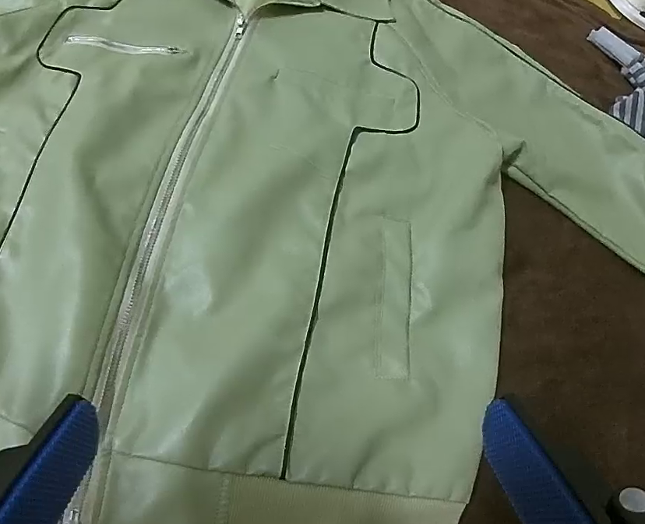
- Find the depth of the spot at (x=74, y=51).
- 32.2 cm from the camera.
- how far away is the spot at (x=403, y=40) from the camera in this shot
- The depth is 44.5 cm.
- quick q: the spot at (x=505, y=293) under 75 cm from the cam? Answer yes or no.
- yes
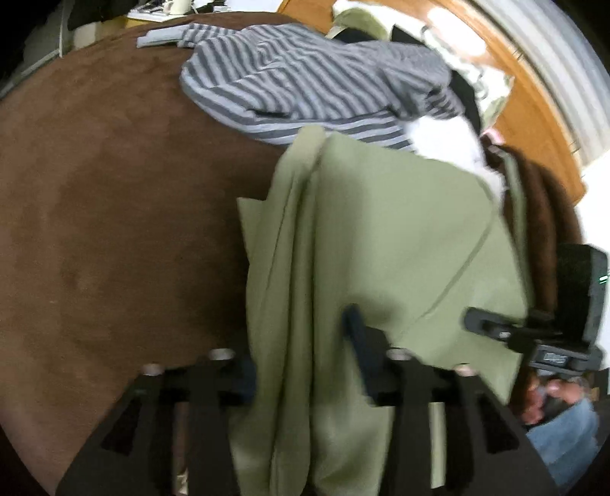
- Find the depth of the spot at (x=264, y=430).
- 8.1 cm from the camera.
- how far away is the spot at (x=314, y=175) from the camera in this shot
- The depth is 14.0 cm.
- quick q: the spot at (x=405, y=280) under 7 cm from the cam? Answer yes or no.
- no
